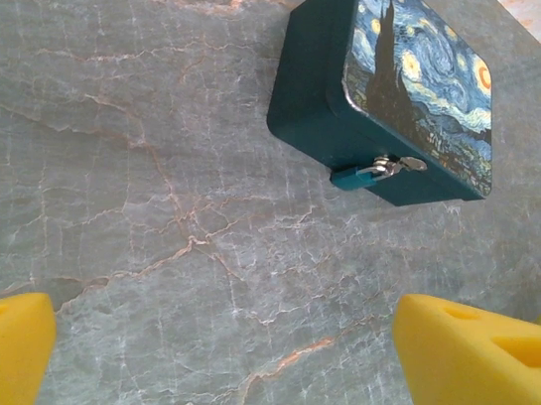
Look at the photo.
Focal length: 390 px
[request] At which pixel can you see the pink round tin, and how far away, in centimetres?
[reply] Not in this picture.
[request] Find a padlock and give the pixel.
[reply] [363, 179]
